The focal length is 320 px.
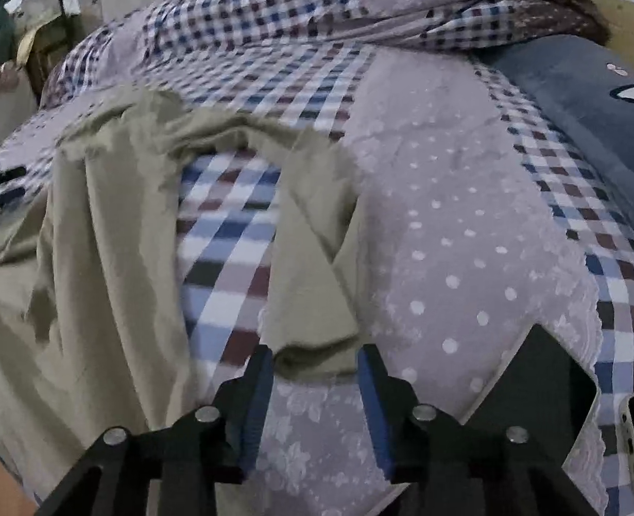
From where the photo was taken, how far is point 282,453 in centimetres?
13.6

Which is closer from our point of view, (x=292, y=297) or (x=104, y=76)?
(x=292, y=297)

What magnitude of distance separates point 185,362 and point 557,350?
233 millimetres

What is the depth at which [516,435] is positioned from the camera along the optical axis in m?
0.06

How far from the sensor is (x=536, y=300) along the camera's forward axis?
0.18 m

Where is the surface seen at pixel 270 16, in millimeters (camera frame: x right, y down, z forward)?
(-121, -640, 653)

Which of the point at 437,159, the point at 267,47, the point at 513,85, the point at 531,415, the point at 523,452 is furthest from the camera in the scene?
the point at 267,47

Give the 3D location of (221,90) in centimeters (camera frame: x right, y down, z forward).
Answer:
(-16.7, -29.5, 48.3)

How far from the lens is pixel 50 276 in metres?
0.20

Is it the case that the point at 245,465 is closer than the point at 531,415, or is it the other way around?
the point at 245,465

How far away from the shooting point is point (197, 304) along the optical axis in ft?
0.65

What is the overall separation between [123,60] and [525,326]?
117.0cm

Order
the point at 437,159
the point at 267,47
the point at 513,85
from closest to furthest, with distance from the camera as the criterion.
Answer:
the point at 437,159
the point at 513,85
the point at 267,47

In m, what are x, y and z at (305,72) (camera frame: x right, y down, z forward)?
(-0.023, -0.356, 0.535)

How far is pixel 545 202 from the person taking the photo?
0.907 feet

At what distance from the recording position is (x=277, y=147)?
0.34 metres

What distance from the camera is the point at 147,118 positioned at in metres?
0.36

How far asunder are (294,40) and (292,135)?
22.10 inches

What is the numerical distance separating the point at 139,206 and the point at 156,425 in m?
0.21

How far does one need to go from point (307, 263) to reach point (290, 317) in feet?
0.12

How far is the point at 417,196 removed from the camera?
27.5 cm

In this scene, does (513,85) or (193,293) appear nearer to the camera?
(193,293)

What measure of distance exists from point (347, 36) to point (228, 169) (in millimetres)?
596
